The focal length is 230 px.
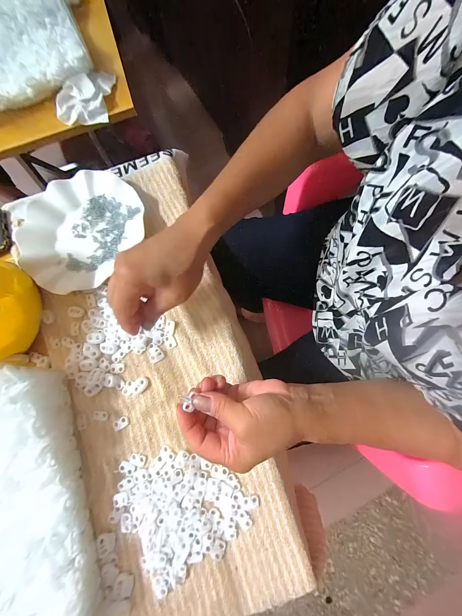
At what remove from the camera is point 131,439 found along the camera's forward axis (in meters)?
0.296

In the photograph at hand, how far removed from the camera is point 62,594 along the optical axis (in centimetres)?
23.0

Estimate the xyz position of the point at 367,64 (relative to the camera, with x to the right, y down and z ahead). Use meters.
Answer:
(0.112, -0.199, 0.183)

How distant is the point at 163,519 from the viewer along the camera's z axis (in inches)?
10.55

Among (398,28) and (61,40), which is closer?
(398,28)

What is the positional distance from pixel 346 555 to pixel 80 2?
150.5 cm

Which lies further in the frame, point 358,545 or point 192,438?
point 358,545

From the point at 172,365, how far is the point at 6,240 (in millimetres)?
328

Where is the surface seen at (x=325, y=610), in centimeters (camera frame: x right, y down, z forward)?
(25.7, 81.9, 63.3)

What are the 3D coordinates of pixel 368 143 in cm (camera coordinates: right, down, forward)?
(13.4, -15.8, 21.6)

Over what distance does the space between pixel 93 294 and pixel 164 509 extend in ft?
0.916

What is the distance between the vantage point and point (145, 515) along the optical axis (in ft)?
0.892

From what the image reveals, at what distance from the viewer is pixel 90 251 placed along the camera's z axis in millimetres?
355

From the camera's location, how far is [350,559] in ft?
2.126

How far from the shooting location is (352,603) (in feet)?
2.103

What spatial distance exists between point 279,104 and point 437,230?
0.205m

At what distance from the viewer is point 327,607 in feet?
2.079

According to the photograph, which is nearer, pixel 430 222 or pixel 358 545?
pixel 430 222

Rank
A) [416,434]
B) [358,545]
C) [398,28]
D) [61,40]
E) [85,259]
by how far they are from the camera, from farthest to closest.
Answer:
[358,545] > [61,40] > [85,259] > [416,434] > [398,28]

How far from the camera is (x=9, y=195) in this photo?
94.0 centimetres

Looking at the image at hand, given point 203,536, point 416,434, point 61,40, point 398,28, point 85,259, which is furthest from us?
point 61,40

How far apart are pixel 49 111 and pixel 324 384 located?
0.679 m

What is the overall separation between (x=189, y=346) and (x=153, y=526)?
0.201 metres
